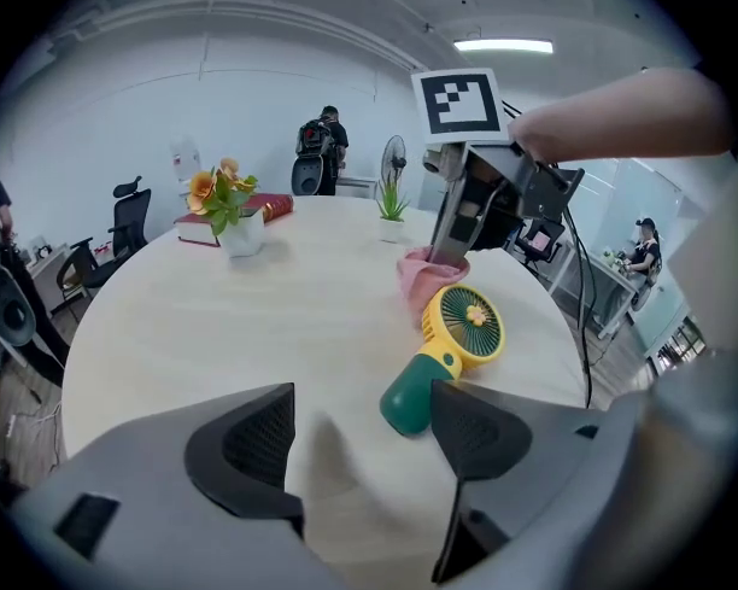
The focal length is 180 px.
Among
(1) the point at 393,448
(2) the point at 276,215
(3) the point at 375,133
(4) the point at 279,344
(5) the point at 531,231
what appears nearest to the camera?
(1) the point at 393,448

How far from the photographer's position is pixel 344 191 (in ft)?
8.62

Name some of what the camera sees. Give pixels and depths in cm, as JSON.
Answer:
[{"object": "fan", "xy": [464, 329], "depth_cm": 13.9}]

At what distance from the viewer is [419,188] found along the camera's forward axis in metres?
3.69

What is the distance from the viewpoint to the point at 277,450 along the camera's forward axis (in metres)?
0.06

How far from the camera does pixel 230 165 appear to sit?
21.0 cm

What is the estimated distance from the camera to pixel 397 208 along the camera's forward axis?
0.34 meters

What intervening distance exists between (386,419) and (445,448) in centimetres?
5.3

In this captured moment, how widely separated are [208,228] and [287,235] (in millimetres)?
164

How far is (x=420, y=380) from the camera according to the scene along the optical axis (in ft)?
0.39

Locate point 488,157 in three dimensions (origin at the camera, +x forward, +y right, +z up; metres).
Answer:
(0.104, 0.090, 0.103)

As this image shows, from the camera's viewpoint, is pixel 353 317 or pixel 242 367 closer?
pixel 242 367

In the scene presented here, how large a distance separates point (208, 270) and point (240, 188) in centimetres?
14.0

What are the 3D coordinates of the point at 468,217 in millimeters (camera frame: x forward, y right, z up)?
(140, 85, 66)

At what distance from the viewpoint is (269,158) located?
1884 millimetres

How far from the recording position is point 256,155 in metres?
1.76

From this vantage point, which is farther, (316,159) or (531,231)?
(531,231)

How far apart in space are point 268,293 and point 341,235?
0.22 meters
